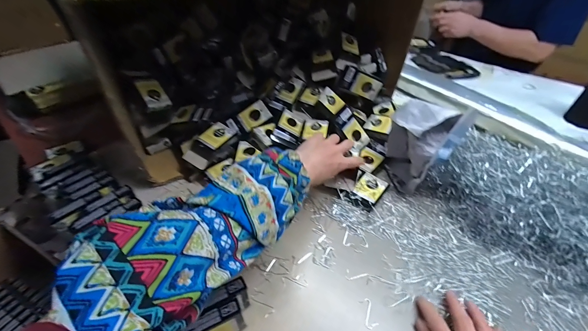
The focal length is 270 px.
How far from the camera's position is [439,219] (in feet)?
1.529

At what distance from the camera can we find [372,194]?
18.79 inches

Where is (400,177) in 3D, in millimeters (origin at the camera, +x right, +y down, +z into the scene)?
(210, 24, 527)

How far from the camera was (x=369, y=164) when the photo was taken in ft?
1.771

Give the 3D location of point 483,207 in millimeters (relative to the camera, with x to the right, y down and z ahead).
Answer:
(307, 69, 433)

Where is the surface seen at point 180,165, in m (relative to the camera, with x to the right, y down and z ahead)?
(-0.226, 0.000, 0.534)

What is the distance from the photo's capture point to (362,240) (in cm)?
43.5

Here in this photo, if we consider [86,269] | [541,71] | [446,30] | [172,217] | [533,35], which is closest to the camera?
[86,269]

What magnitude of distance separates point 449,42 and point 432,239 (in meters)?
1.911

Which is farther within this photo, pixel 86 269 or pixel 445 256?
pixel 445 256

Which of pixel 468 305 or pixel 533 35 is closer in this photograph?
pixel 468 305

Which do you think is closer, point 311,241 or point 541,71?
point 311,241

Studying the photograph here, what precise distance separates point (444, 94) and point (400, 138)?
276 mm

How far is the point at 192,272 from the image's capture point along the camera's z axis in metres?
0.218

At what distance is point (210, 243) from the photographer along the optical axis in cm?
23.3

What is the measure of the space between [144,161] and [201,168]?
14.8 centimetres

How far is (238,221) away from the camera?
26.0cm

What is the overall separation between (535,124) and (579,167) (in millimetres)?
248

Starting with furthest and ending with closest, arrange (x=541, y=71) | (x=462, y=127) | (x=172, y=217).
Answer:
(x=541, y=71) > (x=462, y=127) > (x=172, y=217)

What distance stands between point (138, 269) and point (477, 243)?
0.477m

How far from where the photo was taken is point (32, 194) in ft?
1.594

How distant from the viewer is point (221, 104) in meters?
0.588

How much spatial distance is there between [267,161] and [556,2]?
1.017m
